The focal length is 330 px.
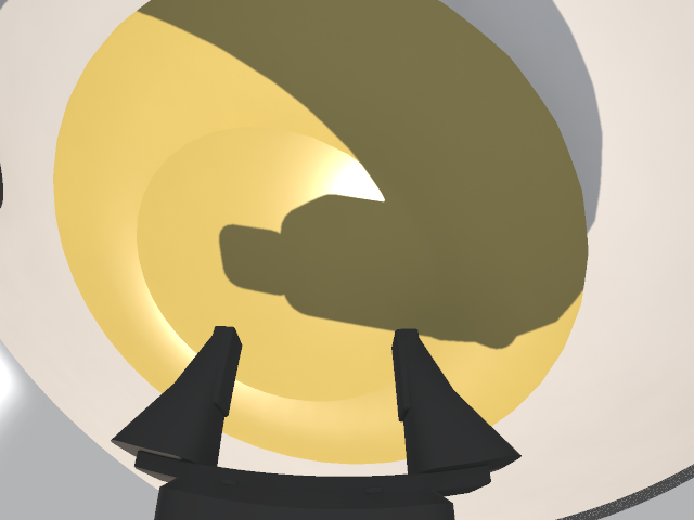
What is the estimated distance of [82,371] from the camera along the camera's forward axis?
250 mm

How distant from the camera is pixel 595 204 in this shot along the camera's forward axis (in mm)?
93

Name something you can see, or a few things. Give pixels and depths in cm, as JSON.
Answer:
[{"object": "plate", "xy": [320, 210], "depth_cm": 11.1}]

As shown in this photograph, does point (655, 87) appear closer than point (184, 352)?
Yes

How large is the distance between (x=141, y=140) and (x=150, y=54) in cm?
3.5

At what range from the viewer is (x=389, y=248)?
0.113 meters

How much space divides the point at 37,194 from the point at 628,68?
11.78 inches

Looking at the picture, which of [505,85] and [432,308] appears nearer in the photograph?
[505,85]

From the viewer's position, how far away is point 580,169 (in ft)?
0.290

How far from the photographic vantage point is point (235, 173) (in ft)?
0.358

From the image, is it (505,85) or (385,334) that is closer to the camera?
(505,85)

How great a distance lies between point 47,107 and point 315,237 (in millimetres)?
165

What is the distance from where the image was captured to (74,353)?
23.4cm

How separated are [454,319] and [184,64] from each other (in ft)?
0.431

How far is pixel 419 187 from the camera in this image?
0.098 metres

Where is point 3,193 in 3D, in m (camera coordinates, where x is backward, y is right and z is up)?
(-0.150, -0.263, 0.051)

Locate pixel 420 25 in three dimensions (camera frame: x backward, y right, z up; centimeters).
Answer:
(-6.6, 1.8, 5.8)

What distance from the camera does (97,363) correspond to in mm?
227
